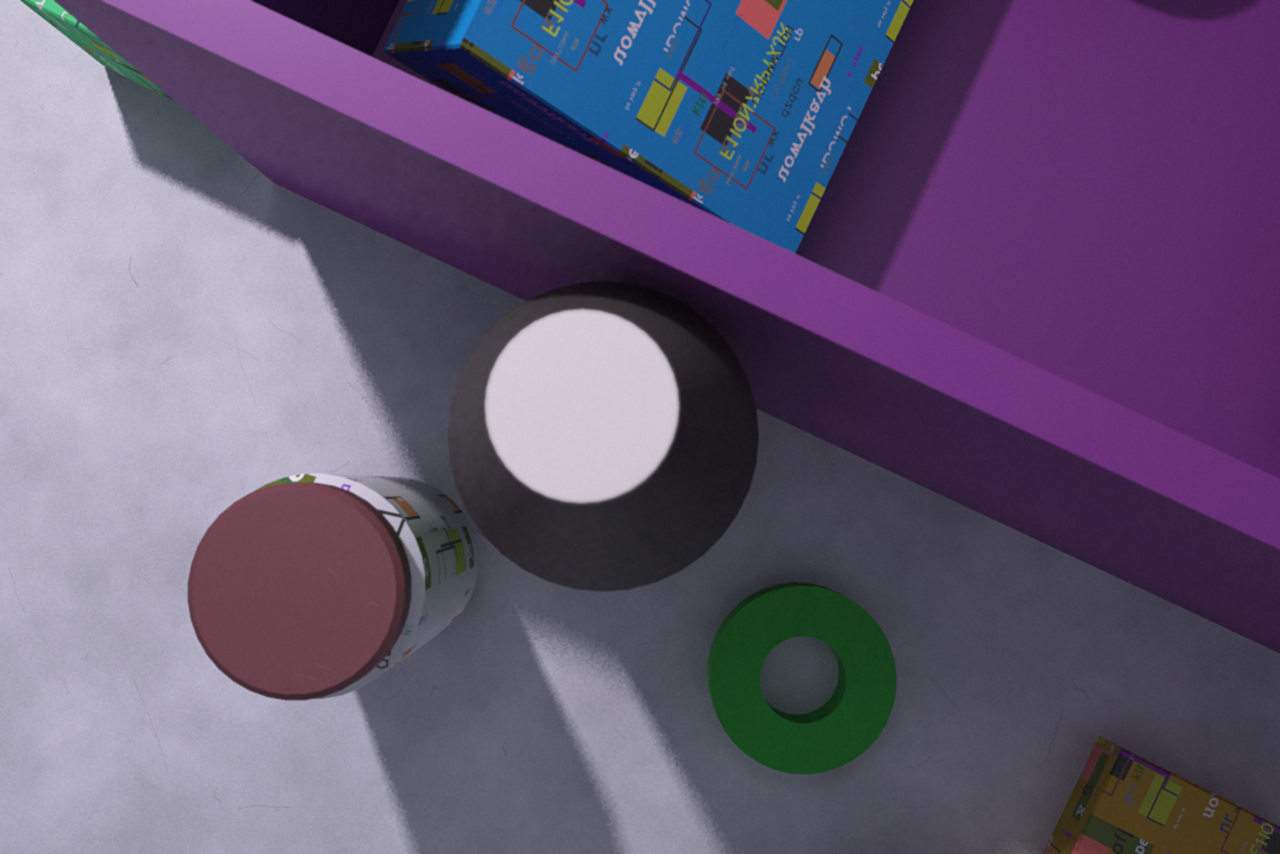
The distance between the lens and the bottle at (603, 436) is 20 cm.
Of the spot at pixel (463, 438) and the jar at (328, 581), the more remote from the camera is the jar at (328, 581).
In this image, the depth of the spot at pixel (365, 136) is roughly 30 cm.
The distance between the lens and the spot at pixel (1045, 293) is 50 cm.
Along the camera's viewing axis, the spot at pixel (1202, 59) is 50 cm out.
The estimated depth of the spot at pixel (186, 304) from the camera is 50 cm.
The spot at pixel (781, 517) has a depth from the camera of 50 cm.
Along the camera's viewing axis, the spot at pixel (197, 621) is 35 cm out.
